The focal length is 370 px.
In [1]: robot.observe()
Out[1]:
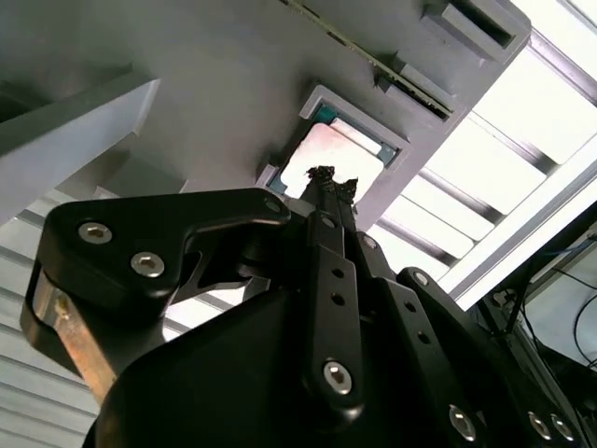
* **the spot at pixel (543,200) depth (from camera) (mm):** 221
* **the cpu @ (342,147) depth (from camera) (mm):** 185
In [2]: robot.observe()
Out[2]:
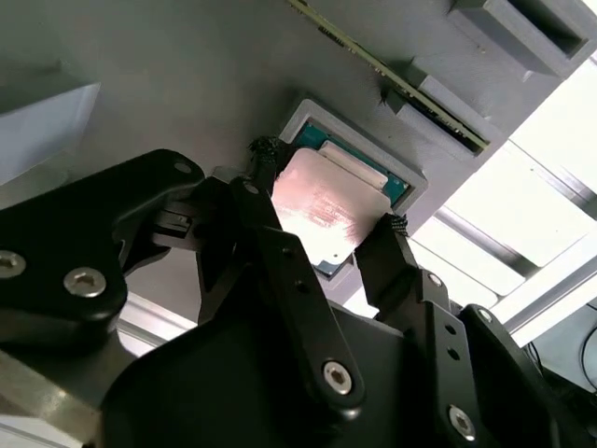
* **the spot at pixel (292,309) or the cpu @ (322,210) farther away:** cpu @ (322,210)
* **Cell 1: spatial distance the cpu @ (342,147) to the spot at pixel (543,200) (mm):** 132
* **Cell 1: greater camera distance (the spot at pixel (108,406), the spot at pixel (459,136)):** spot at pixel (459,136)
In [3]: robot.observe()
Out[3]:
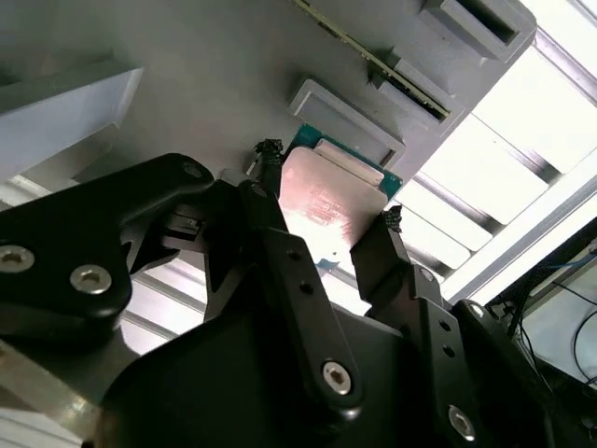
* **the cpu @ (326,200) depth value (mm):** 141
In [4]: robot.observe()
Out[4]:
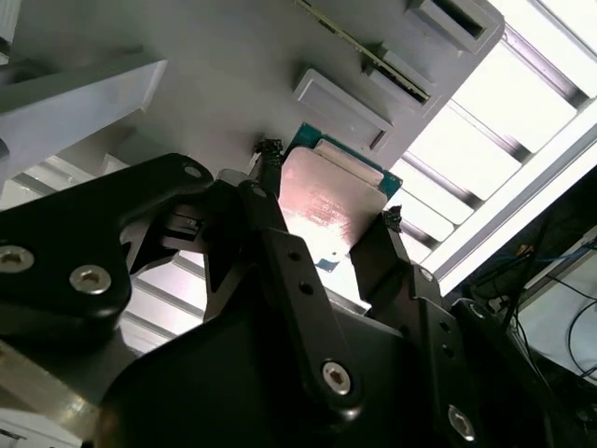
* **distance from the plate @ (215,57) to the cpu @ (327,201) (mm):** 115
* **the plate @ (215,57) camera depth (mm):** 201
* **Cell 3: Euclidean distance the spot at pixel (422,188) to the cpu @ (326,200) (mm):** 88
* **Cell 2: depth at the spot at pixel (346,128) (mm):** 132
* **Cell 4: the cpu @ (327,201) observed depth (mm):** 141
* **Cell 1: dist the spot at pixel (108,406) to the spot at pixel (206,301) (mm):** 225
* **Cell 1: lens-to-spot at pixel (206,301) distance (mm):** 272
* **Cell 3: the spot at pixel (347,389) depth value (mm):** 62
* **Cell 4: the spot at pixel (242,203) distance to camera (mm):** 102
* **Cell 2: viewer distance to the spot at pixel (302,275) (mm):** 82
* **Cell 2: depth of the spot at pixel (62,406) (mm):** 56
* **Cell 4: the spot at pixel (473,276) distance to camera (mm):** 1202
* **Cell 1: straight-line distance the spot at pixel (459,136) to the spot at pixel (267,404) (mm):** 186
